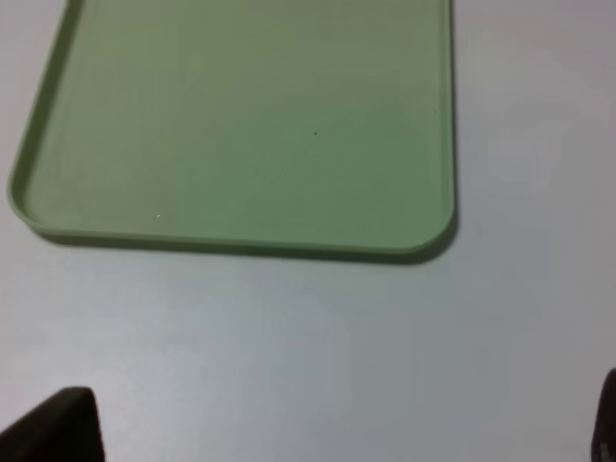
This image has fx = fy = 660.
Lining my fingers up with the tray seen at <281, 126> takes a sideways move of 2.7 centimeters to the left.
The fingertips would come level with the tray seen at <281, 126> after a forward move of 31.3 centimeters.
